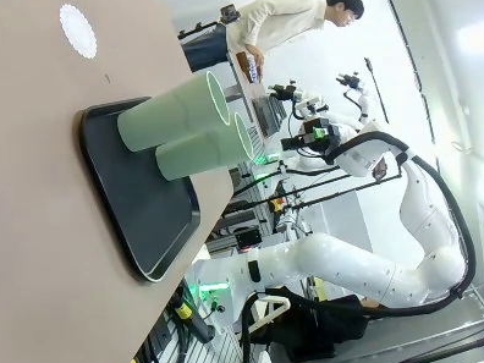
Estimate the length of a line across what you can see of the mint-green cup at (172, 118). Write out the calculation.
Physical span ≈ 7.1 cm
Edge pixels: (165, 93), (179, 138)
Span in the image = √((179 − 165)² + (138 − 93)²) = 47 px
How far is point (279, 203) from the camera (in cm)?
285.1
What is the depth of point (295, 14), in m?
2.285
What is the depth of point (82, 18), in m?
0.630
